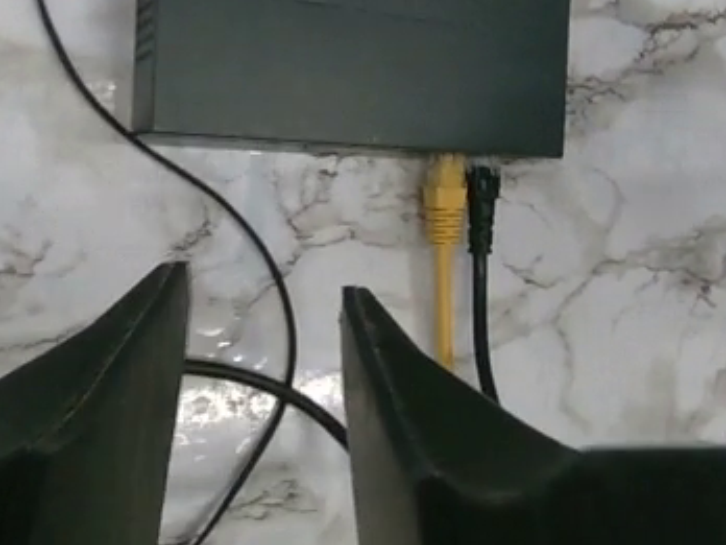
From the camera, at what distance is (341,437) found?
29.6 cm

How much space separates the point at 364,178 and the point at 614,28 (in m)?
0.14

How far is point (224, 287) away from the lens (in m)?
0.27

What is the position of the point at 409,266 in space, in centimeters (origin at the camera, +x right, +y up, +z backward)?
(1.7, 0.3, -31.1)

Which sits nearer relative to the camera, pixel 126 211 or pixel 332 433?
pixel 126 211

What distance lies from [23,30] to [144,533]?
0.18m

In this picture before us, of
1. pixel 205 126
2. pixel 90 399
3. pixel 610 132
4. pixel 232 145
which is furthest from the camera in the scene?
pixel 610 132

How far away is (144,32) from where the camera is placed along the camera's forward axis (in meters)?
0.23

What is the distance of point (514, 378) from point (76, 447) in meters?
0.28

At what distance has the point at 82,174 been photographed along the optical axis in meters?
0.25

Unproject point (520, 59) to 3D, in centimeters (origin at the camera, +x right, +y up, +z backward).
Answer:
(5.7, 7.7, -29.5)

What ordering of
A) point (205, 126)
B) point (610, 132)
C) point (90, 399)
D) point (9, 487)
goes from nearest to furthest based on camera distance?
point (9, 487), point (90, 399), point (205, 126), point (610, 132)

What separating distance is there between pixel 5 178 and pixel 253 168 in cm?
8.0

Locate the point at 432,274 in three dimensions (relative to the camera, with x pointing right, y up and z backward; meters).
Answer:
(0.026, 0.000, -0.316)

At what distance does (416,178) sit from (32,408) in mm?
233

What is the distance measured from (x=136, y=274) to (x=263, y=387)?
0.193 ft

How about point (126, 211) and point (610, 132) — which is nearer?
point (126, 211)

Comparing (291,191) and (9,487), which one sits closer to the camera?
(9,487)

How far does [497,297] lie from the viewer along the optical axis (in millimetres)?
334

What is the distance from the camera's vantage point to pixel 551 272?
0.35 meters

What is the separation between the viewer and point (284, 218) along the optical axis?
0.28 meters

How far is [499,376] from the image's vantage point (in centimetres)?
33.9

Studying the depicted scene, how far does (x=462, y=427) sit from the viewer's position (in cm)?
8.5
